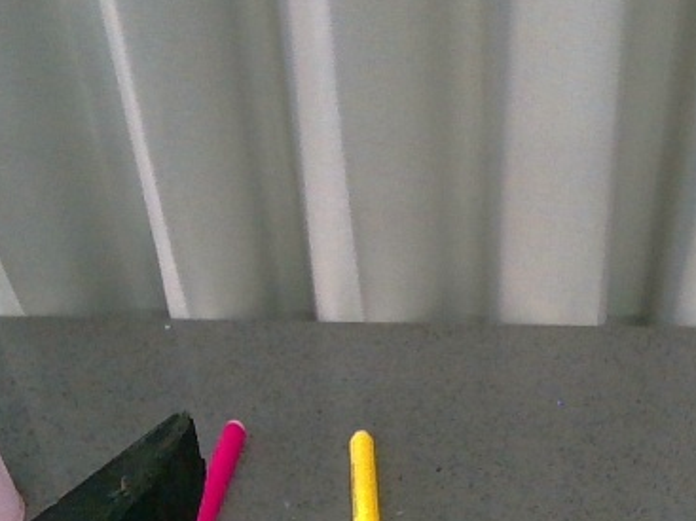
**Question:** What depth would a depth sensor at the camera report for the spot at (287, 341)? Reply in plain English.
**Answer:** The distance from the camera to the spot at (287, 341) is 644 millimeters.

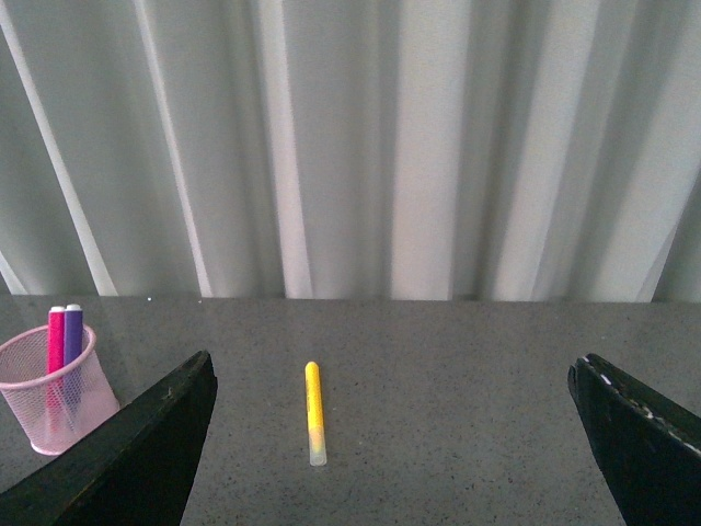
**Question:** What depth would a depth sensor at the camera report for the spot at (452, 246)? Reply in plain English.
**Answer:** The distance from the camera to the spot at (452, 246) is 613 millimeters.

